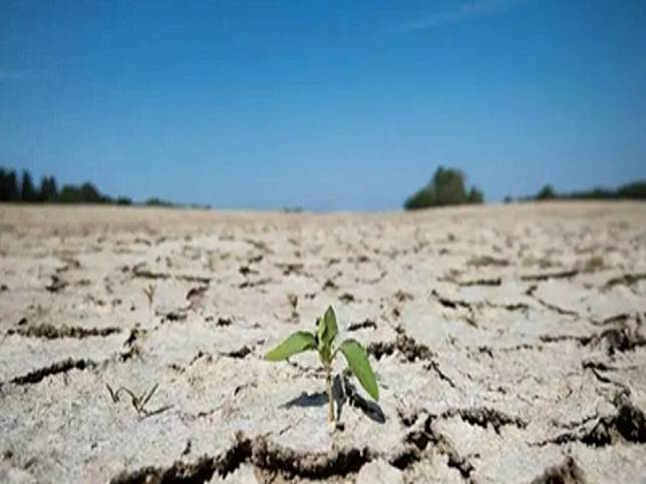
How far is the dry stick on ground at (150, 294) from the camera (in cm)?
68.4
